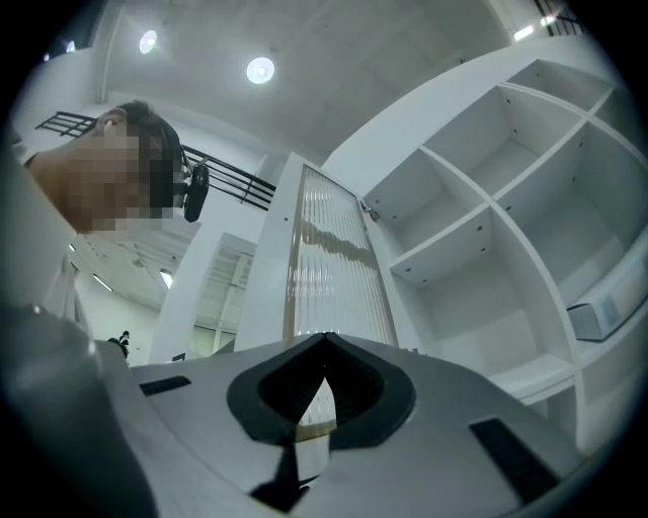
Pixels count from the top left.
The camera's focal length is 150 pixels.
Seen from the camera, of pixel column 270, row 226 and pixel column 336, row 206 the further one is pixel column 336, row 206.
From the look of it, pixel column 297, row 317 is one hundred seventy-one millimetres from the camera.
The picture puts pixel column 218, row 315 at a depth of three thousand five hundred twenty millimetres.
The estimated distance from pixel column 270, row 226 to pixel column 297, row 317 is one hundred thirty-seven millimetres.
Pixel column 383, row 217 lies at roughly six hundred fourteen millimetres from the camera.
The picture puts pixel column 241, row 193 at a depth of one thousand seven hundred eighty-four millimetres.
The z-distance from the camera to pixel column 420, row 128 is seven hundred seventeen millimetres.
